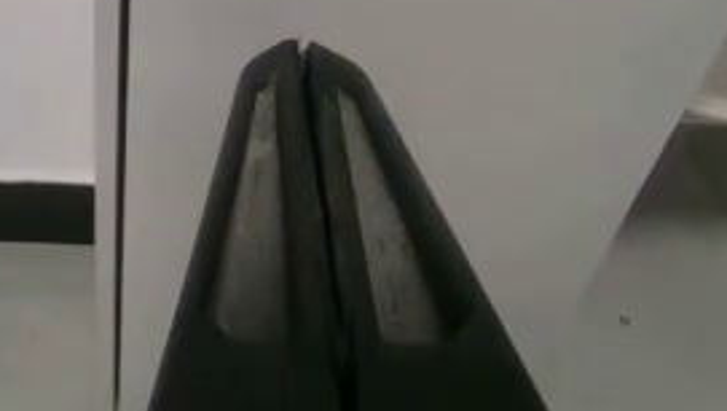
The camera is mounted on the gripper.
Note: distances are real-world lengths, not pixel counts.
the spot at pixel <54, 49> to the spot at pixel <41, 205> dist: 15.4 cm.
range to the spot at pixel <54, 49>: 63.0 cm.
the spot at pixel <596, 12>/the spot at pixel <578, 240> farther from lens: The spot at pixel <578, 240>.
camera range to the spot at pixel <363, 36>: 32.2 cm.
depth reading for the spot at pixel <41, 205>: 72.0 cm.
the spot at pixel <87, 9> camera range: 61.0 cm.
